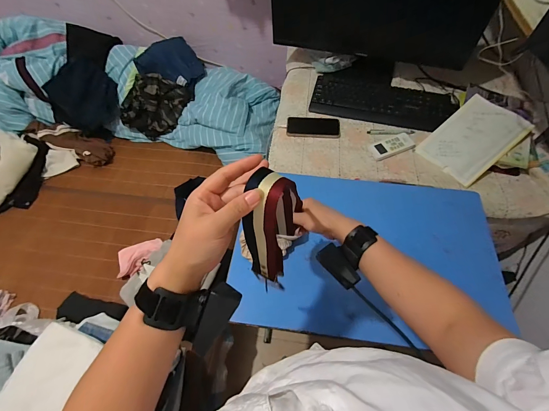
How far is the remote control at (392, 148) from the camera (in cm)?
85.3
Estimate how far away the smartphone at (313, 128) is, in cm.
90.1
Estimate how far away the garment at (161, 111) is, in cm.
130.9
